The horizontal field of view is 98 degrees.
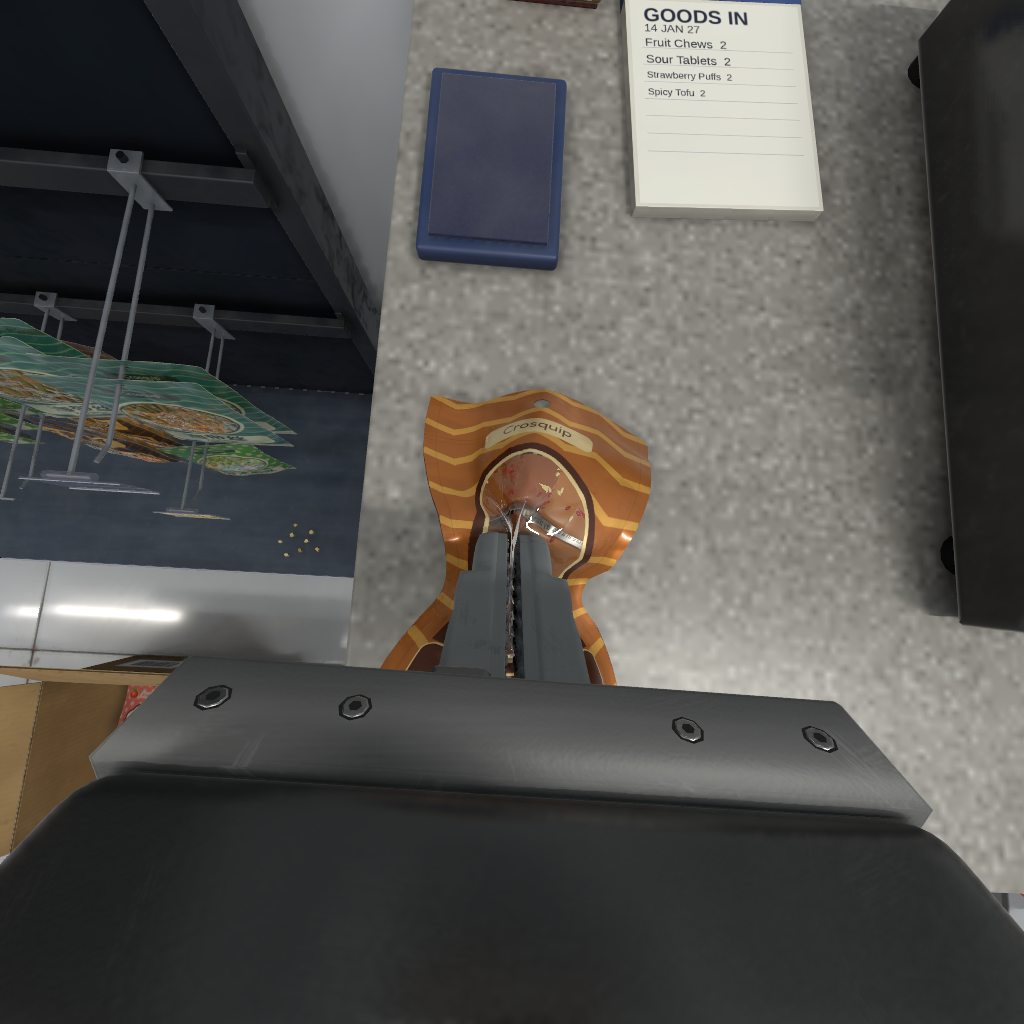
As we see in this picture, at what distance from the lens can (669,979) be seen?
0.04 m

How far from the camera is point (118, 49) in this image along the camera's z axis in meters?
0.33

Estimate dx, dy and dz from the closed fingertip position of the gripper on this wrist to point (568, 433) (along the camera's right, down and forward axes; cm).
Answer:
(2.4, -4.9, 1.9)

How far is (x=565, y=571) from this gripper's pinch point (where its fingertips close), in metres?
0.03

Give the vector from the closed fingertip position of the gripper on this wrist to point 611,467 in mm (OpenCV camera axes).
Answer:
(41, -35, 16)

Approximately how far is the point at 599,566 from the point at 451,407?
0.325 feet

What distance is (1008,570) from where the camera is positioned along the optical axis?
191 millimetres

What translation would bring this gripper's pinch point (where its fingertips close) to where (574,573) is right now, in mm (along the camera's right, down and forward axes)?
(25, 8, 13)

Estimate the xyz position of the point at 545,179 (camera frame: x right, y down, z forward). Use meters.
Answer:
(0.018, -0.175, 0.233)

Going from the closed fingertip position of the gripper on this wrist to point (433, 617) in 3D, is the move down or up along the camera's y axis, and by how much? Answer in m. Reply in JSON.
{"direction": "down", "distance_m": 0.021}

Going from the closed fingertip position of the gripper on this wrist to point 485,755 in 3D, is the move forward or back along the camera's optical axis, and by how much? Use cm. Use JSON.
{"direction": "back", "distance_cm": 10.3}

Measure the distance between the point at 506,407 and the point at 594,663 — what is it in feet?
0.38

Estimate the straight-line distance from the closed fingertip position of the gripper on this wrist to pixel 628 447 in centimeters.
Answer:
8.0

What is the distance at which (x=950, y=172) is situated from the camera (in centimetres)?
22.8

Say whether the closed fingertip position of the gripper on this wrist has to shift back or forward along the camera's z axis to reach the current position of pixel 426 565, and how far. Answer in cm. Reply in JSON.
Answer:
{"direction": "forward", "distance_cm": 5.5}

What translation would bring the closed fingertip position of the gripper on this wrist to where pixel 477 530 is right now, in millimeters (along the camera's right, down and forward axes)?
(-12, -10, 2)

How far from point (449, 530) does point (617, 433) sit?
93mm

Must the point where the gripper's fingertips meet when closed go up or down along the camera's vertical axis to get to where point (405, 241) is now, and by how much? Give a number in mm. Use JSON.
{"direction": "up", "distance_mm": 163}

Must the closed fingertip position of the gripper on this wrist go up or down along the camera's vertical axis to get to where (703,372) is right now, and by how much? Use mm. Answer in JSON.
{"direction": "up", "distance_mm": 91}

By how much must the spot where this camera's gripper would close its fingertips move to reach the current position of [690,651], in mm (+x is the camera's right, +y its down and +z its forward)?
(88, 52, 55)
